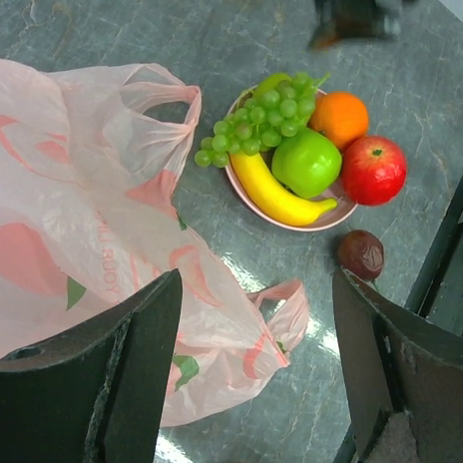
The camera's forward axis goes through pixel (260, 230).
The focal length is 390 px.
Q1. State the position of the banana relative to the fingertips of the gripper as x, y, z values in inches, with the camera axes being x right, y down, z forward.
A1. [1.0, -1.8, 11.7]

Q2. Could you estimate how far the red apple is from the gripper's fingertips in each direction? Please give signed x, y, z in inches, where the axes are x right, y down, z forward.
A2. [5.1, -3.6, 11.3]

